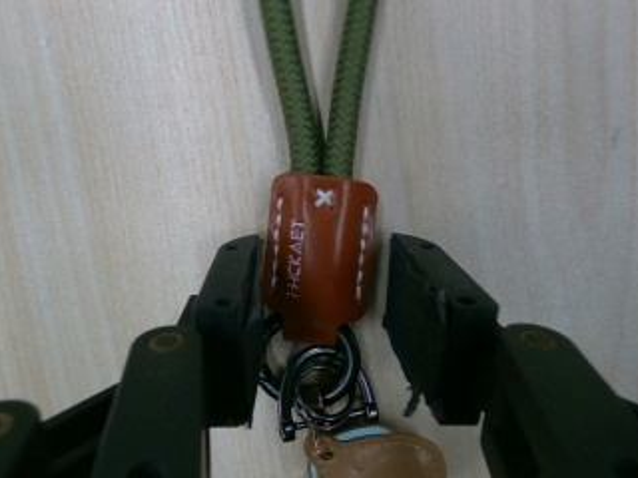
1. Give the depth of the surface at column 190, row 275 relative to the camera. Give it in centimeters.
10.9 cm.
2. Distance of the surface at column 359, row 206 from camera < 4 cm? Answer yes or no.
No.
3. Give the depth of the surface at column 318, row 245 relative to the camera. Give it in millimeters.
84 mm.
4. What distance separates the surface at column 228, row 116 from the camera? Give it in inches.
4.1 in.
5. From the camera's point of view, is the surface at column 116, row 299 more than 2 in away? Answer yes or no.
Yes.
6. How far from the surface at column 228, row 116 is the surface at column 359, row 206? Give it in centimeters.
4.4 cm.
